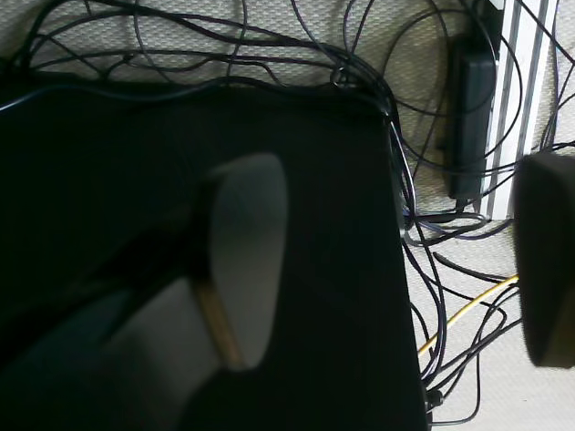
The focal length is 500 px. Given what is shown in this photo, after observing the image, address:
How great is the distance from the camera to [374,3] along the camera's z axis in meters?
0.587

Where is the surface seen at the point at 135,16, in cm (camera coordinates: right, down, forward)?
(-17.1, -23.3, 64.3)

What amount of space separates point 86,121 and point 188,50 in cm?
15.6

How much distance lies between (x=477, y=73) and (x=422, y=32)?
0.305 ft

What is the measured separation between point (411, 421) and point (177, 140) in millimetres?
375

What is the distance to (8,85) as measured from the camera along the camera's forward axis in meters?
0.664

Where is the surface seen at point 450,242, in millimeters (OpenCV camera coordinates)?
(267, 45, 781)

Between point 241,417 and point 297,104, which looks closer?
point 241,417

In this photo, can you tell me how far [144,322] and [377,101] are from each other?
0.533 meters

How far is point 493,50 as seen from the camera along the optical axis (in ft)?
1.797

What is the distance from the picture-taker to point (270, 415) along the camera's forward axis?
10.63 inches

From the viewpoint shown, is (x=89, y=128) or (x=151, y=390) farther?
(x=89, y=128)

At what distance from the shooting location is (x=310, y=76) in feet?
2.129

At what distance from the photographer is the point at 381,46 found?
0.615m

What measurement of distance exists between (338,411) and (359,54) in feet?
1.573

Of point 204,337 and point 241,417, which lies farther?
point 241,417

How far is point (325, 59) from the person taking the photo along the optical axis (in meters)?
0.636

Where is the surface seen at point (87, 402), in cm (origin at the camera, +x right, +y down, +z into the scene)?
(-2.5, 2.5, 7.4)

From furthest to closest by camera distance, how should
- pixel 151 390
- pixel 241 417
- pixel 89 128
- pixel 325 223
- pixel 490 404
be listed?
1. pixel 490 404
2. pixel 89 128
3. pixel 325 223
4. pixel 241 417
5. pixel 151 390

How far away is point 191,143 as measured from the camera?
53.0cm

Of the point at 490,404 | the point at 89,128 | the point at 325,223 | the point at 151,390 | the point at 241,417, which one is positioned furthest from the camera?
the point at 490,404

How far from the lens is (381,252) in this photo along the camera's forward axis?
14.54 inches

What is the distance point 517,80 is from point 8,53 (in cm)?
61.8
